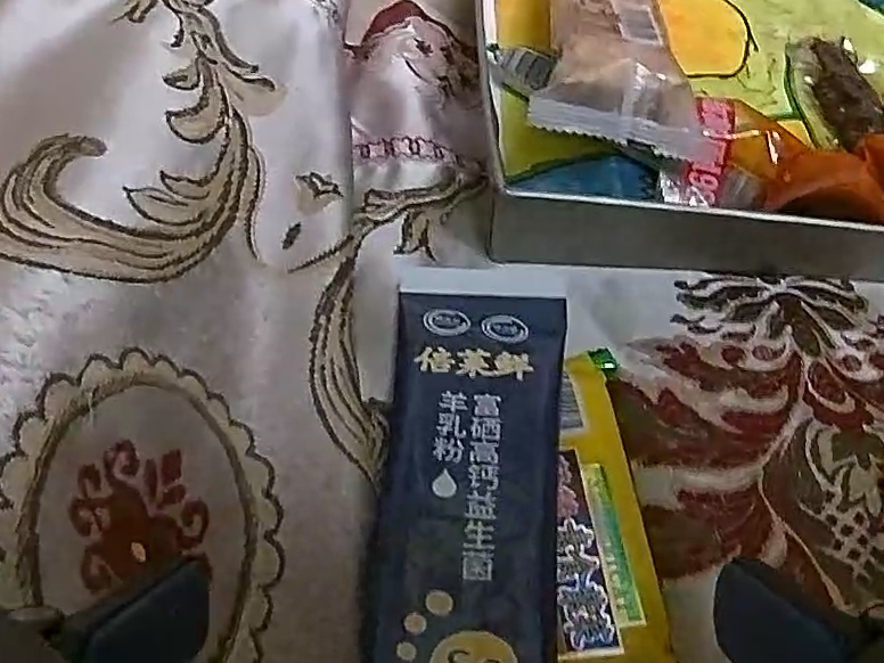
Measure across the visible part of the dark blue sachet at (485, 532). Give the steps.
Actual size: about 3.9 cm
Edge pixels: (373, 530), (556, 534)
Size in the image = sqrt((556 - 373)^2 + (534 - 530)^2) = 183 px
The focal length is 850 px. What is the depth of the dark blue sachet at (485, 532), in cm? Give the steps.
Distance = focal length * actual size / size in the image = 850 * 3.9 / 183 = 18.1 cm
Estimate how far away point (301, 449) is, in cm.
18.4
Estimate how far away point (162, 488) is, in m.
0.159
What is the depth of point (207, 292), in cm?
18.9
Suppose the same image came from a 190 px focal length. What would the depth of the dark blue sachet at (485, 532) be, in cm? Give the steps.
Distance = focal length * actual size / size in the image = 190 * 3.9 / 183 = 4.0 cm
